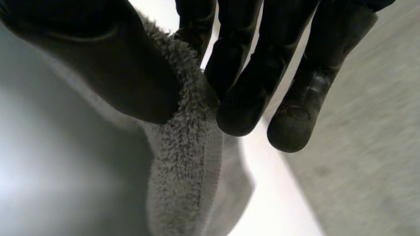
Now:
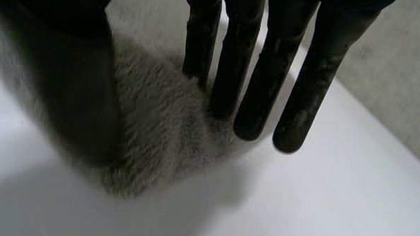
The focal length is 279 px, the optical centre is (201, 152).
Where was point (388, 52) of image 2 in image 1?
[341, 177]
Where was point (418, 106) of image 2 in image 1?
[353, 229]
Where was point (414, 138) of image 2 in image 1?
out of view
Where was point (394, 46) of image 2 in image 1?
[346, 174]
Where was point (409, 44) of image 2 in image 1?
[357, 177]
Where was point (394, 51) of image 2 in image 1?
[345, 179]
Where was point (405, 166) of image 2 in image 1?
out of view
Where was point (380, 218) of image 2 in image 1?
out of view
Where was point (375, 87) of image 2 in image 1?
[325, 201]
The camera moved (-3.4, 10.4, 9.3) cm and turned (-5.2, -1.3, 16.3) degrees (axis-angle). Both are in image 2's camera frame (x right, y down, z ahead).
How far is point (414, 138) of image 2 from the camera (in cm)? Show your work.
In image 1: out of view, so can't triangulate
Depth ≈ 55.5 cm
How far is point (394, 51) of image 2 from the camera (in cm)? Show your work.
In image 1: (345, 179)
Lens distortion: small
Without the rotation = (345, 179) rotated by (5.2, 1.3, -16.3) degrees = (352, 111)
Shift in y = 111 − 51 = 60 px
Pixels from centre = 111 − 152 = -41 px
Depth = (focal length × move down − pixels from centre × move ahead) / shift = (279 × 10.4 − (-41) × 9.3) / 60 = (2901.6 − (-381.3)) / 60 = 3282.9 / 60 = 54.7 cm
